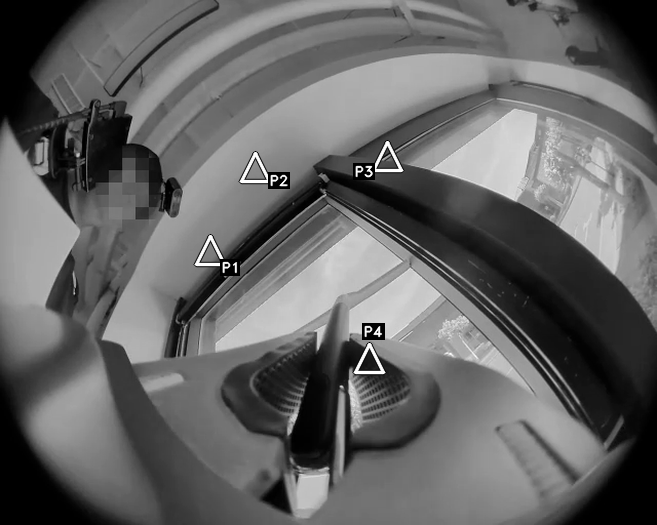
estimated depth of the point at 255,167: 41.7 centimeters
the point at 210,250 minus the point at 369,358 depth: 41.7 centimeters
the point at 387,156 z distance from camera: 48.5 centimeters
